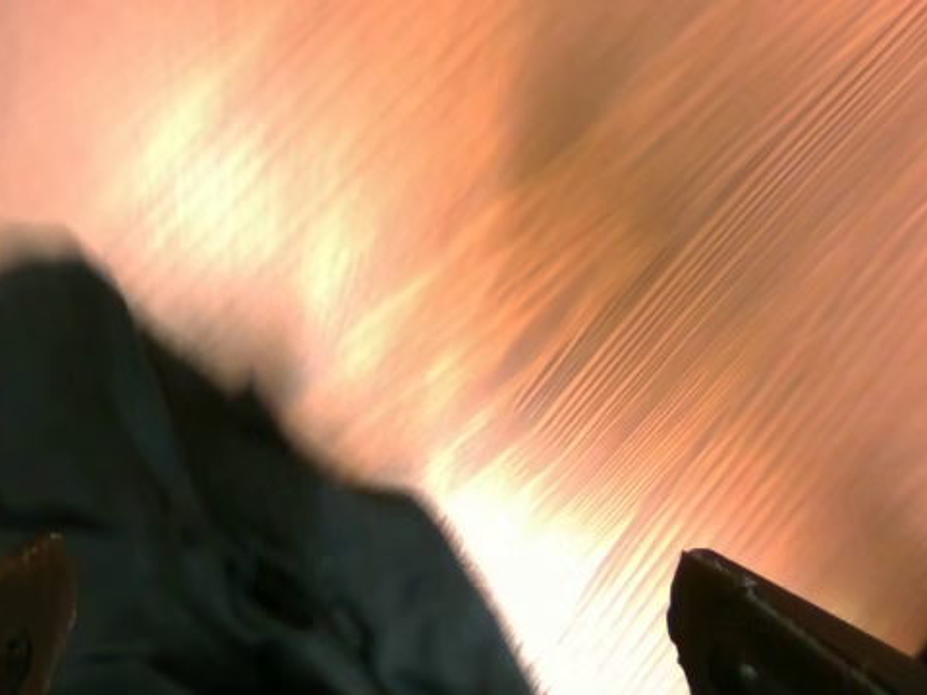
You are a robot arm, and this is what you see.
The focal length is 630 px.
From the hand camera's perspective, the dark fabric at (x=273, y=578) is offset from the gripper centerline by thirteen centimetres down.
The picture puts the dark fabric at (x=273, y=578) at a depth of twenty-seven centimetres.
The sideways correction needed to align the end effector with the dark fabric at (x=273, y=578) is four centimetres left.
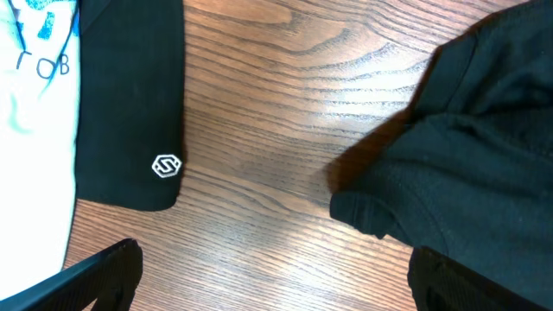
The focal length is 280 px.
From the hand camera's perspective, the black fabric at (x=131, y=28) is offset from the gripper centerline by seven centimetres up.
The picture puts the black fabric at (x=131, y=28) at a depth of nineteen centimetres.
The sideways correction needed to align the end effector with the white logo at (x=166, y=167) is eight centimetres left.
